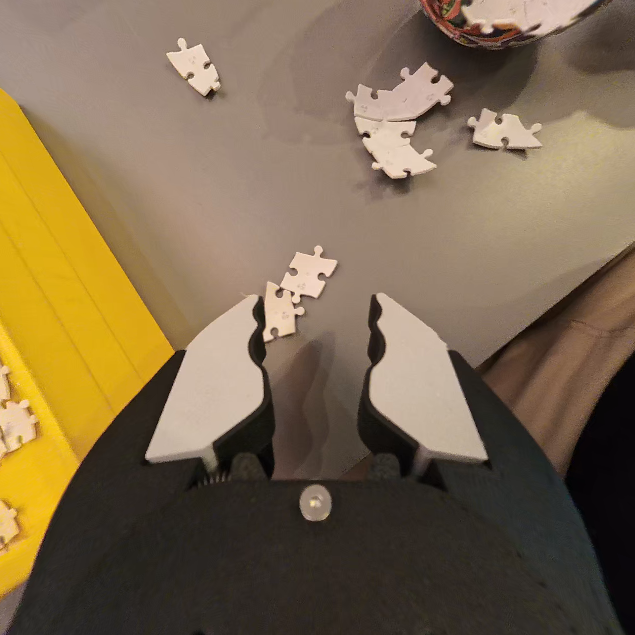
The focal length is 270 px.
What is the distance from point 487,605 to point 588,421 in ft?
0.617

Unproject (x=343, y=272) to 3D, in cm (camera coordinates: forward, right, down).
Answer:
(17.7, 1.7, -3.0)

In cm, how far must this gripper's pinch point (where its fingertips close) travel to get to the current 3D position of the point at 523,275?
13.5

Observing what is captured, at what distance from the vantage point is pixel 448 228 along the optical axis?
17.4 cm

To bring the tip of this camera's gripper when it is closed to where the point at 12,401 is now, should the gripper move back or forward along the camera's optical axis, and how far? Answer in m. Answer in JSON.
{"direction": "forward", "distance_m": 0.041}

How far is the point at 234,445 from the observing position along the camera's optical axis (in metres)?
0.065

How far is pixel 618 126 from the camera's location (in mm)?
171

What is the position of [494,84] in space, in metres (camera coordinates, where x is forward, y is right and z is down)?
(0.176, 0.117, -0.154)

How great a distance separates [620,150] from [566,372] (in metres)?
0.145

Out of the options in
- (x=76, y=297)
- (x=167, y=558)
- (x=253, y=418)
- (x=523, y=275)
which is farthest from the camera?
(x=523, y=275)

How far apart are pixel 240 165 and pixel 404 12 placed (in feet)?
0.501

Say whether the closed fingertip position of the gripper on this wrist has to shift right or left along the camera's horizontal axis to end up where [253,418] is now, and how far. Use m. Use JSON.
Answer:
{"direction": "left", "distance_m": 0.017}

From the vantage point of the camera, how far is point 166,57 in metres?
0.190

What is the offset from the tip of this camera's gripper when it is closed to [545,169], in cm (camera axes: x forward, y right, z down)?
(3.0, 14.7, -8.5)

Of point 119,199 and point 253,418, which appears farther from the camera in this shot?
point 119,199

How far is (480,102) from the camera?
0.580 feet

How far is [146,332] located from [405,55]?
9.78 inches

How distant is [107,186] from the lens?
0.188 meters

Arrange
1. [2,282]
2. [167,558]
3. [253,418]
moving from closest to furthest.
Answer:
[167,558] < [253,418] < [2,282]

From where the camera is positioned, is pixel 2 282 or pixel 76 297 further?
pixel 76 297

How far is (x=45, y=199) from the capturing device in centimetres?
14.7

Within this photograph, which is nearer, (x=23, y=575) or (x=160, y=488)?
(x=160, y=488)

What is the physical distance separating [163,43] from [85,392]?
0.243m

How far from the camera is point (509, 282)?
171 millimetres

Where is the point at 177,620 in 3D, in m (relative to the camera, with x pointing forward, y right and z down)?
(0.037, -0.019, 0.042)

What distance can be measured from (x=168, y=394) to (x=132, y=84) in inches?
9.43

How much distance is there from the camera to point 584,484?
0.506 feet
